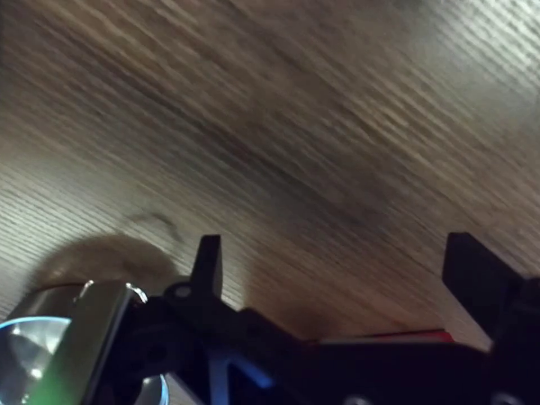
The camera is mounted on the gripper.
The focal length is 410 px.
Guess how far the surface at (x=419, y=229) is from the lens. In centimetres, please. 19.9 cm.
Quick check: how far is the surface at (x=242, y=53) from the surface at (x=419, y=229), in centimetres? Estimated: 11.6 cm.
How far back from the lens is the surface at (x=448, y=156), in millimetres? The camera is 182 mm from the surface at (x=448, y=156).
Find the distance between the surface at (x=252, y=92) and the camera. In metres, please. Its depth is about 0.171 m.
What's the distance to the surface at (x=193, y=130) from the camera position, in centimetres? 17.9 cm.
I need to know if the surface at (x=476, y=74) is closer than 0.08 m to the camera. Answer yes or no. No.
